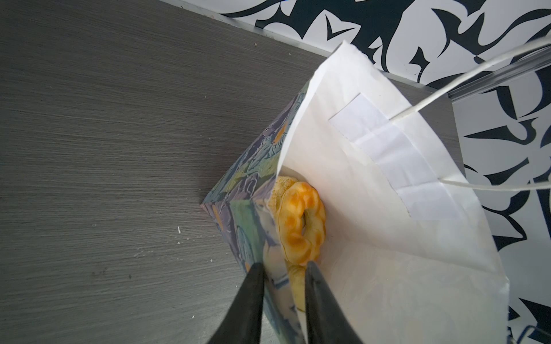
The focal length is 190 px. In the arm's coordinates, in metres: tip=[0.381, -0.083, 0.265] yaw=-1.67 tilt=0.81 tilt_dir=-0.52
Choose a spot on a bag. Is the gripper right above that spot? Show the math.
Bag: at (372, 178)
Where the gripper would land: (277, 275)
Offset right in the picture ~ 0.107 m
Offset up in the picture ~ 0.059 m
Picture right, in the arm's axes = (cos(yaw), sin(yaw)) = (cos(-1.67), sin(-1.67)) = (-0.099, -0.995)
Picture up, in the arm's axes = (-sin(yaw), cos(yaw)) = (0.995, -0.099)
Move = offset right * picture right + offset up * picture up = 0.107 * (-0.099, -0.995) + 0.059 * (0.995, -0.099) = (0.048, -0.112) m
Goal = tip + move = (0.381, -0.083) + (0.048, -0.112) = (0.429, -0.195) m
Distance to move = sqrt(0.048**2 + (-0.112)**2) = 0.122 m
Lined up (within 0.02 m)? 0.122 >= 0.02, so no
